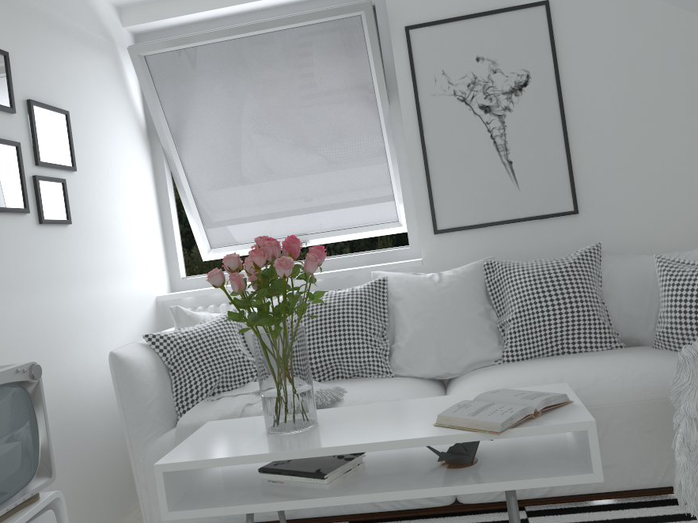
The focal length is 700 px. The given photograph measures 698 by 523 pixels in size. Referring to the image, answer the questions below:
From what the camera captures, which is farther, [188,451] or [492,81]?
[492,81]

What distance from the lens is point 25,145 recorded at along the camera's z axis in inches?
108

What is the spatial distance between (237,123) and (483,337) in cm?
183

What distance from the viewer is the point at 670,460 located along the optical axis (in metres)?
2.45

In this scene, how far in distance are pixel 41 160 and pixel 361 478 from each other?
1.83 meters

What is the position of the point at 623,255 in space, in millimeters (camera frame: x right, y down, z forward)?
(1212, -25, 3099)

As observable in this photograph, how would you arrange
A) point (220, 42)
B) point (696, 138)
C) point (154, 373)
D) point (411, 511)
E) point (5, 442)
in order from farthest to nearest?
point (220, 42)
point (696, 138)
point (154, 373)
point (411, 511)
point (5, 442)

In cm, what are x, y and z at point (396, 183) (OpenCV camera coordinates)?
(27, -44, 398)

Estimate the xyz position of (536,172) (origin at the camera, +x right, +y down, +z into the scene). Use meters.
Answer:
(0.94, -0.44, 3.50)

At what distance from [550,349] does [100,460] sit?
6.41ft

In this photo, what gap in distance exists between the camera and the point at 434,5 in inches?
140

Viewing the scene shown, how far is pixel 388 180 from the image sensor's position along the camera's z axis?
4006mm

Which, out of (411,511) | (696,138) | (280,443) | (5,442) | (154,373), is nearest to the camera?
(5,442)

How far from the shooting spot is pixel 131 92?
379cm

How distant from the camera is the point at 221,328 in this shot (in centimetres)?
314

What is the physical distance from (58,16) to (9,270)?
1268mm

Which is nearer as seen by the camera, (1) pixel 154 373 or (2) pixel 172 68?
(1) pixel 154 373

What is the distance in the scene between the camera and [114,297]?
3294 millimetres

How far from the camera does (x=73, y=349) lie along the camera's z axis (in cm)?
289

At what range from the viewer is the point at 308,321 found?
3213 mm

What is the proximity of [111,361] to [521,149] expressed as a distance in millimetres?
2164

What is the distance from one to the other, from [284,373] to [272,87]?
210cm
